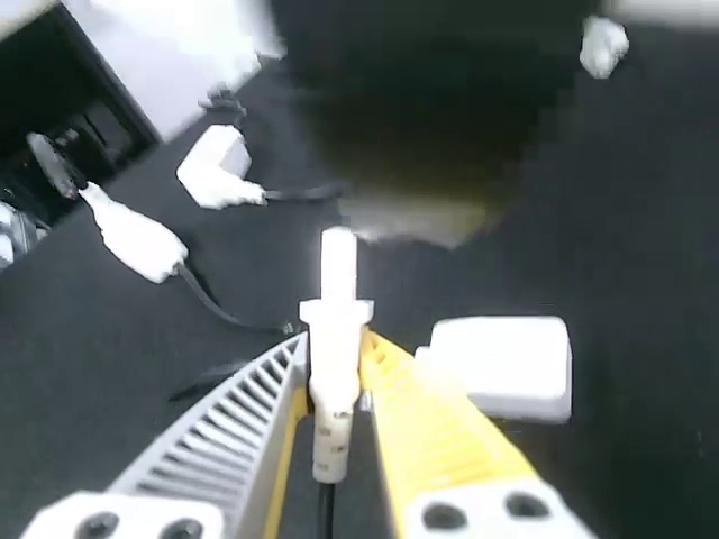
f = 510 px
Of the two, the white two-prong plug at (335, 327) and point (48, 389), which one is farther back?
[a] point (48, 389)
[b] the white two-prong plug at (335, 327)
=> [a] point (48, 389)
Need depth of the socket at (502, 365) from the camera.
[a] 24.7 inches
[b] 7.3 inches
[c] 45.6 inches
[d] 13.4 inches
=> [b] 7.3 inches
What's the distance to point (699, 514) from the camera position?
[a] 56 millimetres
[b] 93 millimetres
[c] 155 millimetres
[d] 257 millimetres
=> [c] 155 millimetres
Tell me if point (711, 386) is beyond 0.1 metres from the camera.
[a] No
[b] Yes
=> [b] Yes
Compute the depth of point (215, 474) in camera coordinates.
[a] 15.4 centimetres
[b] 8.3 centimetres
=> [b] 8.3 centimetres
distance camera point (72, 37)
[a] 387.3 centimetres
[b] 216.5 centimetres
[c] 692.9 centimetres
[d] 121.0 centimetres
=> [d] 121.0 centimetres
